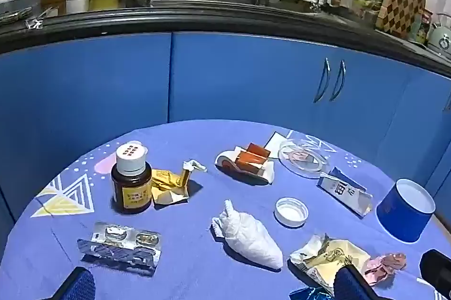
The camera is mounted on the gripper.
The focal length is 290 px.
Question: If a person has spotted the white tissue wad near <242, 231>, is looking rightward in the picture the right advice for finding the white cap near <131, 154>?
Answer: no

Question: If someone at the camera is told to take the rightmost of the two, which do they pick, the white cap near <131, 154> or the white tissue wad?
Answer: the white tissue wad

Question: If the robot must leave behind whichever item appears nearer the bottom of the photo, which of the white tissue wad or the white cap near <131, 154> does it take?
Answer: the white cap

